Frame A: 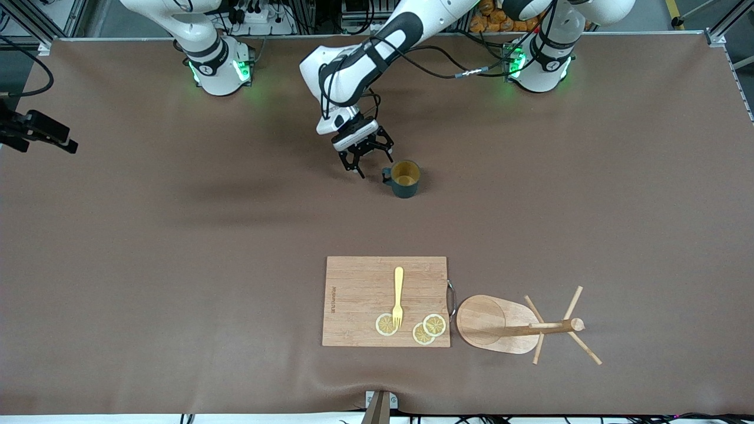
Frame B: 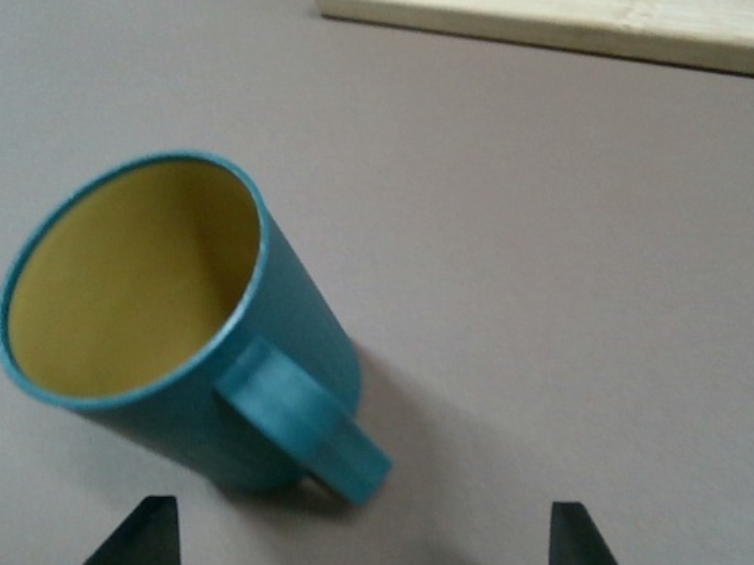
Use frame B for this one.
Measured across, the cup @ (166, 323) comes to 74 mm.
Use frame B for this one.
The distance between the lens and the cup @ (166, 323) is 228 mm.
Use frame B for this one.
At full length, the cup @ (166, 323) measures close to 118 mm.
